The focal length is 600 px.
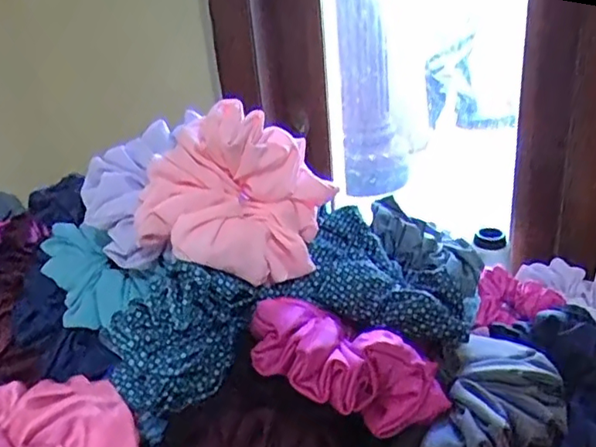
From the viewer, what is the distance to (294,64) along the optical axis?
0.824 metres

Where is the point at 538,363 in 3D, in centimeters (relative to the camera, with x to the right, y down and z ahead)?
(15.6, 9.1, 38.8)

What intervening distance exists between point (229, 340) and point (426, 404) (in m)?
0.130

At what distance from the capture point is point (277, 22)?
780 millimetres

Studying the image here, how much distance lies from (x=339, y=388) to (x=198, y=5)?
55.4cm

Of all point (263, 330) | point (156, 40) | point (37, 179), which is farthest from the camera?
point (37, 179)

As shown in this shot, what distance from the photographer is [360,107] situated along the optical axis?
2.312 m

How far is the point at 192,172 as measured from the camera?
0.385 meters

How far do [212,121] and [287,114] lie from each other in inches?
20.24

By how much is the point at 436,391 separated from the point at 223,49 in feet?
1.795

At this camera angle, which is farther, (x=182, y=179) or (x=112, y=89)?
(x=112, y=89)

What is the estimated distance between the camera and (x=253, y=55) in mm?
764

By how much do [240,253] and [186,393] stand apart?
0.307ft

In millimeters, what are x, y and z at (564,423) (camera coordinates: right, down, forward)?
(162, 122, 363)

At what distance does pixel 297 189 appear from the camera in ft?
1.328

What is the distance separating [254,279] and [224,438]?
0.099m

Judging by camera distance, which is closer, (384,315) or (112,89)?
(384,315)

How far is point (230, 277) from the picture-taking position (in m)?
0.379

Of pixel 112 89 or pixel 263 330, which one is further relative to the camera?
pixel 112 89

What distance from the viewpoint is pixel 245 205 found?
403mm

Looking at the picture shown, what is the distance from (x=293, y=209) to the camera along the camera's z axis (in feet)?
1.342

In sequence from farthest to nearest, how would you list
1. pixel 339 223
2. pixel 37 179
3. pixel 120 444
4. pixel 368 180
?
pixel 368 180
pixel 37 179
pixel 339 223
pixel 120 444

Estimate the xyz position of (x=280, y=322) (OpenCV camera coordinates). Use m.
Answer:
(-0.011, 0.063, 0.377)
